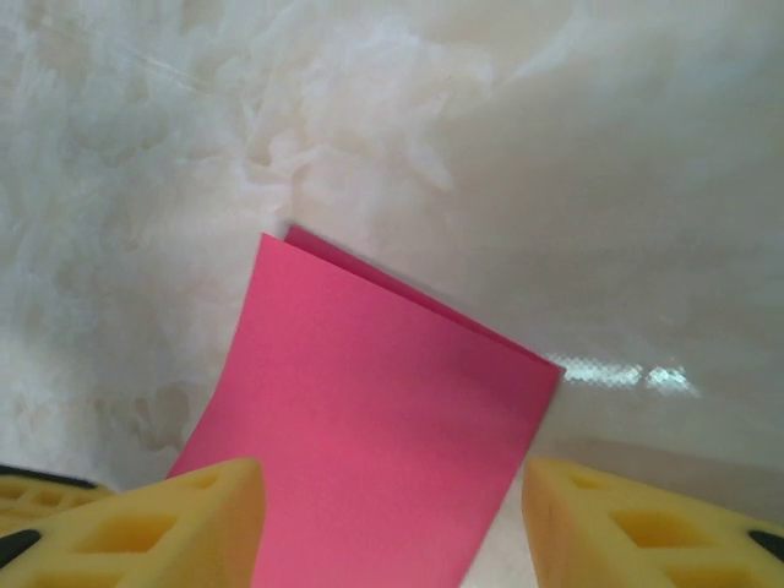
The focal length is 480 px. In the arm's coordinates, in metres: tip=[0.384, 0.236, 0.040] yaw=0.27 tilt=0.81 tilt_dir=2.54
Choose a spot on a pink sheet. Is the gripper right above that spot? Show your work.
Pink sheet: at (387, 415)
Spot straight below the gripper: (461, 456)
Offset right in the picture ~ -0.021 m
Offset up in the picture ~ 0.009 m
Picture right, in the arm's axes = (cos(yaw), sin(yaw)) = (cos(0.27), sin(0.27)) = (0.964, 0.267)
Picture up, in the arm's axes = (-sin(yaw), cos(yaw)) = (-0.267, 0.964)
Move = offset right * picture right + offset up * picture up = -0.021 * (0.964, 0.267) + 0.009 * (-0.267, 0.964) = (-0.023, 0.003) m
New position = tip + move = (0.384, 0.236) + (-0.023, 0.003) = (0.361, 0.239) m
Distance to move = sqrt((-0.023)**2 + 0.003**2) = 0.023 m
Lined up (within 0.02 m)? 0.023 >= 0.02, so no
